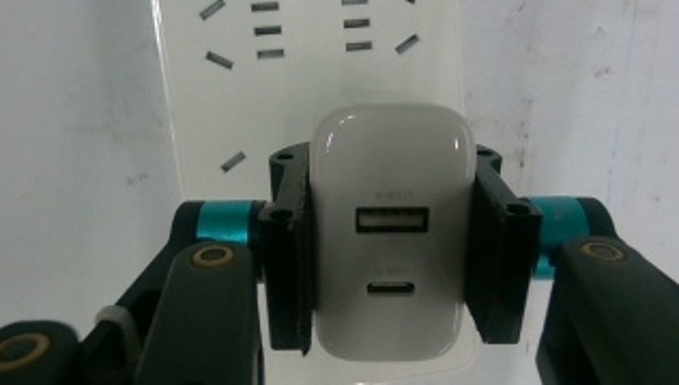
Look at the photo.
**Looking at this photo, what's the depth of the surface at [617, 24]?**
The camera sees the surface at [617, 24] at a depth of 176 mm.

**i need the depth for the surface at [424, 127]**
The surface at [424, 127] has a depth from the camera of 90 mm.

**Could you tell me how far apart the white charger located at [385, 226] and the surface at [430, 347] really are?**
Between the white charger located at [385, 226] and the surface at [430, 347], the distance is 28 mm.

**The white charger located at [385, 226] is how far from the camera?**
The estimated depth of the white charger located at [385, 226] from the camera is 91 mm.

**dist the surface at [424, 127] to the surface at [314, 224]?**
distance from the surface at [424, 127] to the surface at [314, 224] is roughly 29 mm

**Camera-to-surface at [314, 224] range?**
The surface at [314, 224] lies at roughly 94 mm from the camera.

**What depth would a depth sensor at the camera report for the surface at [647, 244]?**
The camera is separated from the surface at [647, 244] by 188 mm.

